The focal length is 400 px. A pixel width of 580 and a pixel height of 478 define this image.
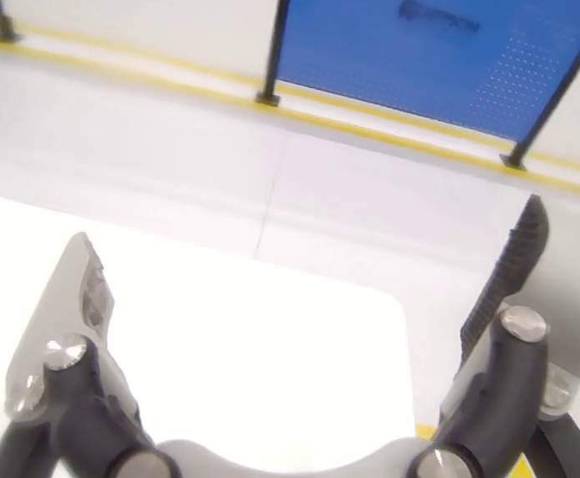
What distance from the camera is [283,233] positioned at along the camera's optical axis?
4.763 ft

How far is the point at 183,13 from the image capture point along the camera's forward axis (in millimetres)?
1928

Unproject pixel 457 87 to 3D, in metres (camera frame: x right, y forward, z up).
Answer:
(0.865, 1.984, 0.787)

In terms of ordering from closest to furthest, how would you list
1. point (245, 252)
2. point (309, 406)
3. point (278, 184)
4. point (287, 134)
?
point (309, 406) → point (245, 252) → point (278, 184) → point (287, 134)

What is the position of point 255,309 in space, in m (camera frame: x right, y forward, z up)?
(-0.039, 0.449, -0.077)

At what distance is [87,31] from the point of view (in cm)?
206.0

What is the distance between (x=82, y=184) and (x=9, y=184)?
0.785 feet

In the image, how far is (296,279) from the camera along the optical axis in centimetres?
49.1

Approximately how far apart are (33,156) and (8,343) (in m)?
1.417

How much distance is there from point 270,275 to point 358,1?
69.33 inches

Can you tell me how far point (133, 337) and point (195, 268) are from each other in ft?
0.340

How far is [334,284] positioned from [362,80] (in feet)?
5.902

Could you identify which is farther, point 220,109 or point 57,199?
point 220,109

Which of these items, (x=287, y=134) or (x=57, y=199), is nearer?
(x=57, y=199)

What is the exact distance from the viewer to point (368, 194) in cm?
168.9

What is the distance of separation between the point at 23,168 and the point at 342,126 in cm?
140.1

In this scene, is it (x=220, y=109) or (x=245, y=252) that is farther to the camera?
(x=220, y=109)

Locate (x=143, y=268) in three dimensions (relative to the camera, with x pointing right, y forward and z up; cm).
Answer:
(-16.6, 45.9, -3.3)

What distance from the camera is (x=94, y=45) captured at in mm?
2110

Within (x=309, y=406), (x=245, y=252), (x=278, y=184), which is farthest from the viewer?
(x=278, y=184)

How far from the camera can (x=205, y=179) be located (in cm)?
158.3

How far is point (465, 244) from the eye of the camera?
1583mm

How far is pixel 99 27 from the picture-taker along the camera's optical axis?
2037mm
